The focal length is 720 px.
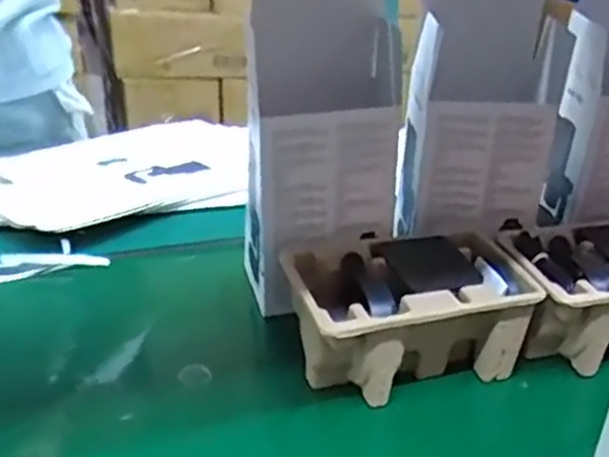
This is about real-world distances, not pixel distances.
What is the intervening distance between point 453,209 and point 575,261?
5.98 inches

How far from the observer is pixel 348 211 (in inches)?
29.31

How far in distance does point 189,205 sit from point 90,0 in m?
1.658

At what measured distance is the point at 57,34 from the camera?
1.202m

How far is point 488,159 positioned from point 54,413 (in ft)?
3.124

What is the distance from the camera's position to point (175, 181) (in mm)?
1020

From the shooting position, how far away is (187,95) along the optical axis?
6.667 feet

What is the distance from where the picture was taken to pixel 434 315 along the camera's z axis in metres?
0.613

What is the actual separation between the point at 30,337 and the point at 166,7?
40.06 inches

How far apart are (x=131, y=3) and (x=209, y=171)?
3.588 ft

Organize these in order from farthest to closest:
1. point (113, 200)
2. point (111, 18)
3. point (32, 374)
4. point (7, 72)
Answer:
point (111, 18) → point (32, 374) → point (7, 72) → point (113, 200)

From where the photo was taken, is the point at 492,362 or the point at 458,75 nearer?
the point at 492,362

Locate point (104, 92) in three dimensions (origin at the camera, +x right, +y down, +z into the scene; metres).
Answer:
(-0.692, -0.470, 2.638)

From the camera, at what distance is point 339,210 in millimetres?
743

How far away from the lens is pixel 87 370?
4.361ft

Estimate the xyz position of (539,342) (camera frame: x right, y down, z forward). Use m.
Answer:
(0.244, 0.118, 0.718)

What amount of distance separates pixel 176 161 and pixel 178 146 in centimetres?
6.2

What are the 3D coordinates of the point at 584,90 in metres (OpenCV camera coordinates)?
(0.333, -0.164, 0.835)

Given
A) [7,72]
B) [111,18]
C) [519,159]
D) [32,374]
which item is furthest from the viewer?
[111,18]

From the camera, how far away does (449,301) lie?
63.1 cm

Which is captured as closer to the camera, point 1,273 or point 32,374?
point 1,273

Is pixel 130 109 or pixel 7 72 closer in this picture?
pixel 7 72

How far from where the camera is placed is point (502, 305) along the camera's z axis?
0.630 meters
